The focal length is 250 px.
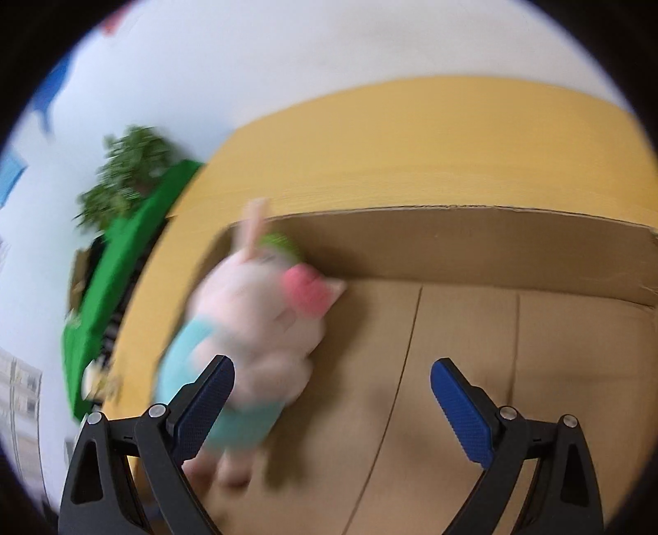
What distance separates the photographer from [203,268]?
0.681ft

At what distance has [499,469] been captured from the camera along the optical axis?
0.04 meters

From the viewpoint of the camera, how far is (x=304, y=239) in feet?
0.68

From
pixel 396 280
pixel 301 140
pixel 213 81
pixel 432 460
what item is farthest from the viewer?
pixel 213 81

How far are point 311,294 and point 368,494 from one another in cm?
15.7

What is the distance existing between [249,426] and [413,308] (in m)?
0.15

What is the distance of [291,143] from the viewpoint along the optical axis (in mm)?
439

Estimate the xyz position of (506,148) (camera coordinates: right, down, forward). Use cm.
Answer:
(22.7, -17.3, 22.9)

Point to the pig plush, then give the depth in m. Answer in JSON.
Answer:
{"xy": [254, 346], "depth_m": 0.144}

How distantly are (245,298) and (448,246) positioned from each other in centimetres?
13.6

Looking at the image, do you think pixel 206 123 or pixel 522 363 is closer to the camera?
pixel 522 363

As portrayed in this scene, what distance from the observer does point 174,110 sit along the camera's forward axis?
63.4 cm

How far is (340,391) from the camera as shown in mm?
185

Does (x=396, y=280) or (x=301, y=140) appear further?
(x=301, y=140)

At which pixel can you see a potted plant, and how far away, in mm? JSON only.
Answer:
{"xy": [123, 185], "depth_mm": 687}

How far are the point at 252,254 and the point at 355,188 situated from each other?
7.17 inches

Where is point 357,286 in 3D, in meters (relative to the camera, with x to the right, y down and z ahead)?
(0.025, 0.002, 0.222)

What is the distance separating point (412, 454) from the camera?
0.14 metres

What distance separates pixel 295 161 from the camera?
0.39m
